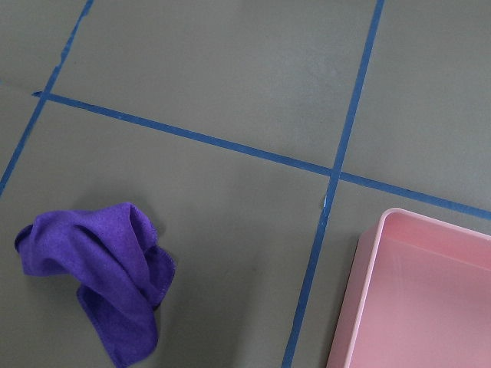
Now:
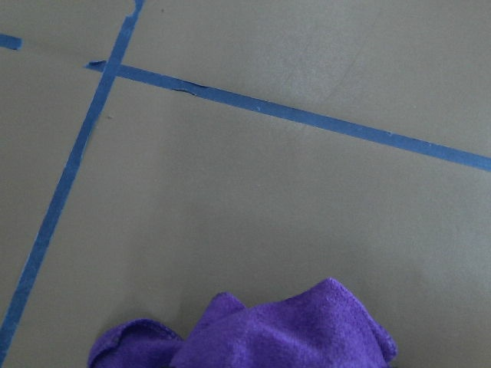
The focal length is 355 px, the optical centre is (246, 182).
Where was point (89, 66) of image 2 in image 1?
[33, 94]
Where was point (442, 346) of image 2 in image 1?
[199, 245]
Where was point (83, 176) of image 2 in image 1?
[24, 153]
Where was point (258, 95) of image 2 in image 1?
[121, 110]
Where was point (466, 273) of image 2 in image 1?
[220, 208]
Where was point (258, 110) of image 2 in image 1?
[120, 118]
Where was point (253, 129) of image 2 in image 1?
[115, 128]
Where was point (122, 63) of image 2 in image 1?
[50, 92]
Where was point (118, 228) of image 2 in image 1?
[39, 180]
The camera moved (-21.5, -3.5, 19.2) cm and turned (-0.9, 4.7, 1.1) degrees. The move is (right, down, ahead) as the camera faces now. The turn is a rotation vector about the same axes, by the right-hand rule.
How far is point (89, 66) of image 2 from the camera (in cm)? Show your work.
Match in image 1: (33, 94)
Lens distortion: small
With the camera's turn undone = (33, 94) rotated by (0.9, -4.7, -1.1) degrees = (-12, 88)
Shift in x = -12 − 89 = -101 px
Pixels from centre = -12 − 246 = -258 px
Depth = (focal length × move right − pixels from centre × move ahead) ÷ shift = (355 × (-21.5) − (-258) × 19.2) ÷ (-101) = (-7632.5 − (-4953.6)) ÷ (-101) = -2678.9 ÷ (-101) = 26.5 cm
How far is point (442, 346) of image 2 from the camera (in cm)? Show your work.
Match in image 1: (199, 245)
Lens distortion: small
With the camera's turn undone = (199, 245) rotated by (0.9, -4.7, -1.1) degrees = (170, 241)
Shift in x = 170 − 442 = -272 px
Pixels from centre = 170 − 246 = -76 px
Depth = (focal length × move right − pixels from centre × move ahead) ÷ shift = (355 × (-21.5) − (-76) × 19.2) ÷ (-272) = (-7632.5 − (-1459.2)) ÷ (-272) = -6173.3 ÷ (-272) = 22.7 cm
